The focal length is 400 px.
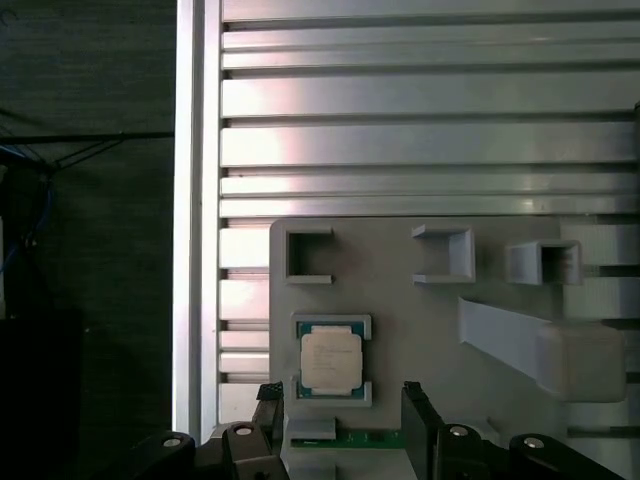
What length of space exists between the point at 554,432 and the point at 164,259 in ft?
3.535

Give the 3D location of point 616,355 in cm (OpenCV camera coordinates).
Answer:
(11.6, 4.3, 15.3)

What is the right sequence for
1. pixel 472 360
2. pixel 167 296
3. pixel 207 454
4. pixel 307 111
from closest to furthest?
pixel 207 454 → pixel 472 360 → pixel 307 111 → pixel 167 296

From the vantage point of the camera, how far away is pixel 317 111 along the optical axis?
312mm

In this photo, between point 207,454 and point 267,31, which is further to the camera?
point 267,31

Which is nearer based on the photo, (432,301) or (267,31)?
(432,301)

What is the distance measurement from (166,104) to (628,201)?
3.947 feet

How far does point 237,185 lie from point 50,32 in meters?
1.358

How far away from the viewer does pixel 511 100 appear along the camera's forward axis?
30.6cm

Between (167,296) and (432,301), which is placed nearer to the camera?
(432,301)

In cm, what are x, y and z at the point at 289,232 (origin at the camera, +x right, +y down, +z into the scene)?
(-1.9, -0.8, 26.5)

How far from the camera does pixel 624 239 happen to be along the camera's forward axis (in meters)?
0.297

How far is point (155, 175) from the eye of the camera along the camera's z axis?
1.180 meters

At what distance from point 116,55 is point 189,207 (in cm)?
118.6

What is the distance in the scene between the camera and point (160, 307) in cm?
115.1

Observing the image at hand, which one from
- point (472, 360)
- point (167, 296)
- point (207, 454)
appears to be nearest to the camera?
point (207, 454)

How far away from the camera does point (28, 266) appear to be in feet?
3.696

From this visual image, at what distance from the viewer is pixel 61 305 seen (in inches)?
45.86

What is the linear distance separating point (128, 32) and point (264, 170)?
1218 millimetres

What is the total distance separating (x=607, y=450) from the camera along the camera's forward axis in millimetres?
288

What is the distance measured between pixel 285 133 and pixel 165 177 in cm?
97.2

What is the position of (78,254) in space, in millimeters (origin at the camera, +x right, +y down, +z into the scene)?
(-716, 31, 1176)

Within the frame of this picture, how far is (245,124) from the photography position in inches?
12.49
